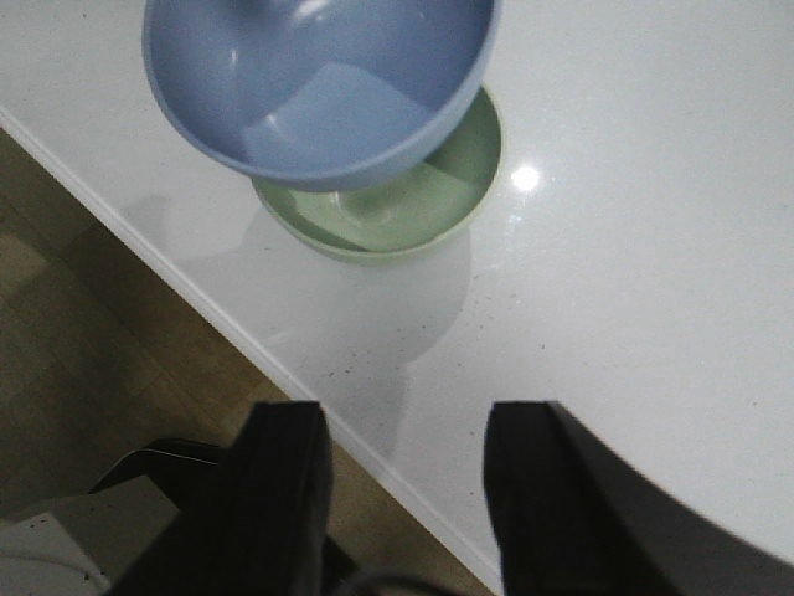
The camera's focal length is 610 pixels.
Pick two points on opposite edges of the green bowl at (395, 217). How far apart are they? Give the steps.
Actual span ~ 11.3 cm
Edges: (291, 232), (499, 150)
Span in pixels = sqrt((499 - 291)**2 + (232 - 150)**2) = 224 px
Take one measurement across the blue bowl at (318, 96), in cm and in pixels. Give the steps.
Actual span ~ 12.6 cm
Edges: (154, 95), (474, 95)
Span in pixels = 474 - 154 = 320 px
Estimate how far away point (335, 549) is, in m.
1.029
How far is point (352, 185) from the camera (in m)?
0.249
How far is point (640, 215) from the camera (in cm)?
36.5
